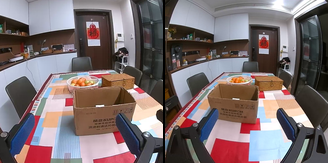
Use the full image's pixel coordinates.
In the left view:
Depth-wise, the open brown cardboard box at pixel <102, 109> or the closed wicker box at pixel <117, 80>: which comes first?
open brown cardboard box
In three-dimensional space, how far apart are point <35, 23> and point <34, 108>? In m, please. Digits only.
1.991
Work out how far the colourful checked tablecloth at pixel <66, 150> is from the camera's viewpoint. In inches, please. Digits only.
11.9
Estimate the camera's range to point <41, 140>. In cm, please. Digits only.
34.3
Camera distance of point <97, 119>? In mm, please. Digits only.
336
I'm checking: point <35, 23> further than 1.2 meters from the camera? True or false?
True.
